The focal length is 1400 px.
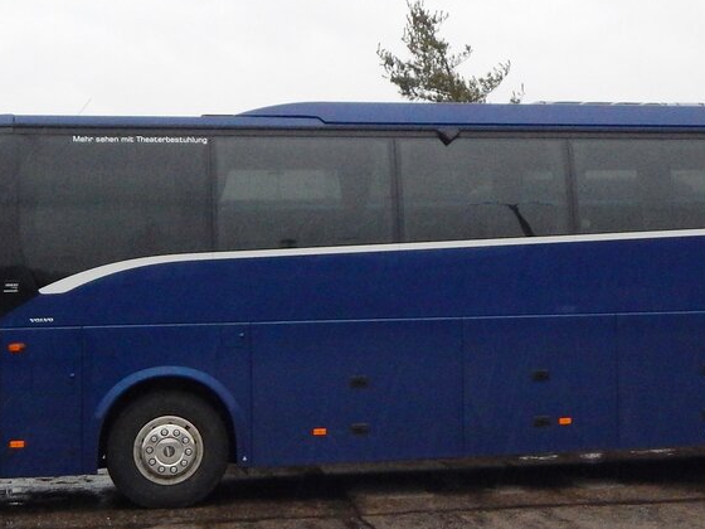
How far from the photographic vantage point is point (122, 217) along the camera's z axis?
12.1m

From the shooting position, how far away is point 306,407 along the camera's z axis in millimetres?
12350

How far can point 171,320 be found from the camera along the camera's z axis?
12140 millimetres

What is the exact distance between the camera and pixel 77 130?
12.2 meters

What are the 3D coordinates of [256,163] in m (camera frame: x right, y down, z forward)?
(-0.82, -0.88, 12.26)

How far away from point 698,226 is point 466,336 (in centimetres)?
244

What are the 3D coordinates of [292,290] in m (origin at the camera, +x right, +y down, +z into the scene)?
(-0.51, 0.22, 12.27)

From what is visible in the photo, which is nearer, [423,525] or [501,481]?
[423,525]

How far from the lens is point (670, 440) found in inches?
508

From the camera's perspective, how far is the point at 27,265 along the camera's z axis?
12.0 m

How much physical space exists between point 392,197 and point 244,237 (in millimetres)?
1336

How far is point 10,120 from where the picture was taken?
39.8ft

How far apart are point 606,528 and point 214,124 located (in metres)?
4.80

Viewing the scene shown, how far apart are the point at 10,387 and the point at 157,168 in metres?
2.17

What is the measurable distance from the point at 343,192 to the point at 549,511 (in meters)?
3.28

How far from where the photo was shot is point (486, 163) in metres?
12.6

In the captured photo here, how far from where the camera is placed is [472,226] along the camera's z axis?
1254 cm

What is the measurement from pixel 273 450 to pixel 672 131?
4681 mm

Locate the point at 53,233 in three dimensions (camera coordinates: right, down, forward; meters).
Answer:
(-2.47, -0.26, 12.02)
